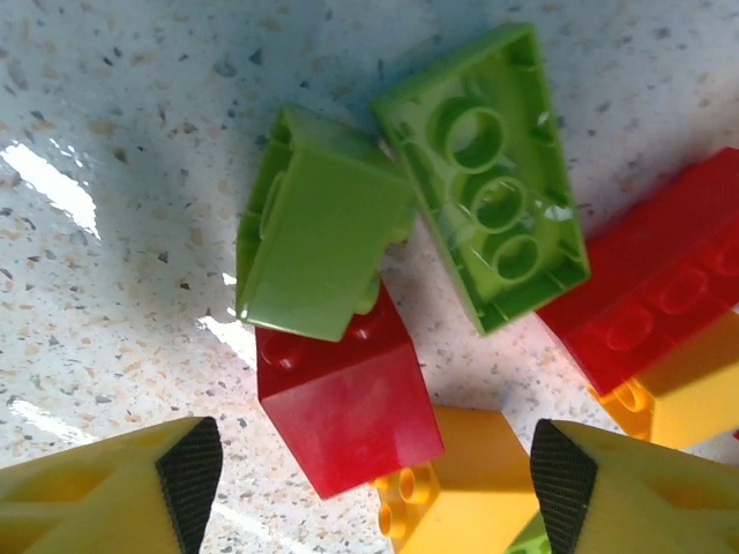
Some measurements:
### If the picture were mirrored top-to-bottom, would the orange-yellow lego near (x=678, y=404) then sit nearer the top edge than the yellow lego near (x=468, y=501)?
No

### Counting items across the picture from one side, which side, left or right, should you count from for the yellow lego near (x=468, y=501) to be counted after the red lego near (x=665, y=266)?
Right

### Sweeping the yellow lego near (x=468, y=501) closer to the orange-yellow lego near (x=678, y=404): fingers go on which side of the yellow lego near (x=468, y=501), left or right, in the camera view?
Left

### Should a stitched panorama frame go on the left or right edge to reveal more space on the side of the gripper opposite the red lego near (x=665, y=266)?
Left

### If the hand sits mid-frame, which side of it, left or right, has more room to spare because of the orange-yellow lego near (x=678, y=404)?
Left

